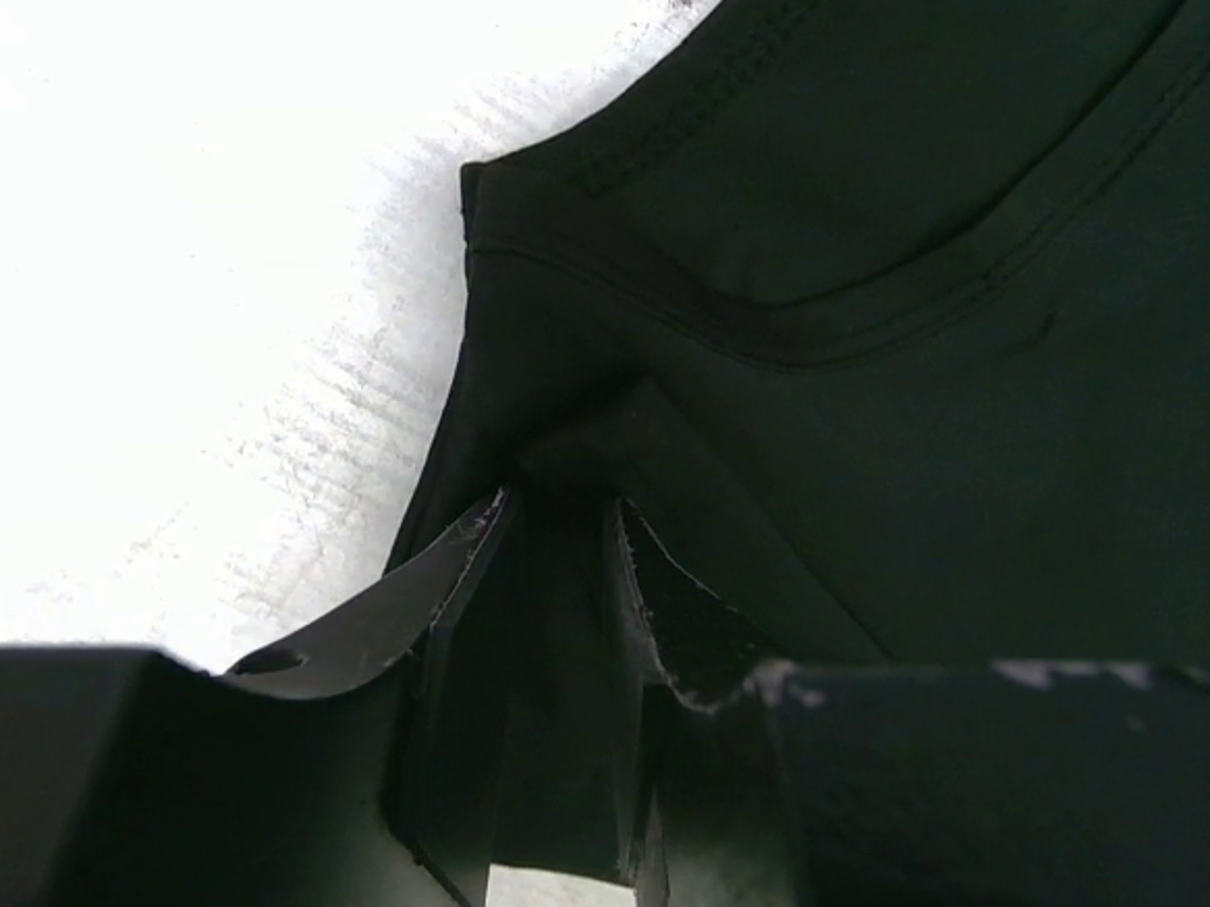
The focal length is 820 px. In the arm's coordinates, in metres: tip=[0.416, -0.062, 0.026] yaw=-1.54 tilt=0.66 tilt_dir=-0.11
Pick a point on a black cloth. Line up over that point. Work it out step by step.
Black cloth: pixel (878, 295)
Going straight down, the gripper lands at: (558, 504)
Offset right in the picture ≈ 0.058 m
Offset up in the picture ≈ 0.038 m
Picture right, in the arm's axes = (cos(yaw), sin(yaw)) = (cos(-1.54), sin(-1.54)) = (0.031, -1.000)
Picture up, in the arm's axes = (-sin(yaw), cos(yaw)) = (1.000, 0.031)
Move = offset right × picture right + offset up × picture up = 0.058 × (0.031, -1.000) + 0.038 × (1.000, 0.031) = (0.040, -0.057) m
Target = tip + move = (0.416, -0.062) + (0.040, -0.057) = (0.456, -0.119) m
Distance to move = √(0.040² + (-0.057)²) = 0.070 m
Lined up already (within 0.02 m)? 0.070 ≥ 0.02, so no
